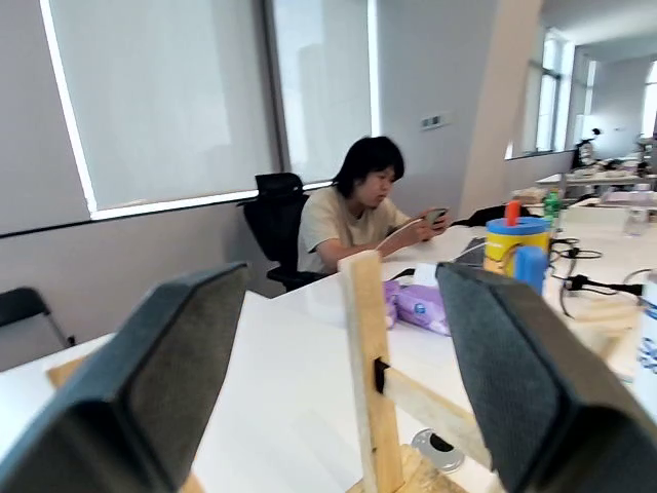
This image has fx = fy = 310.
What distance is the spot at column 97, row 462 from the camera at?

The camera is 5.0 cm from the spot at column 97, row 462.

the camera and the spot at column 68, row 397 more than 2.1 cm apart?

yes

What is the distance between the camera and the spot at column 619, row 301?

54.5 cm, roughly.

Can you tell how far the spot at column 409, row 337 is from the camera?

54.0 cm from the camera.

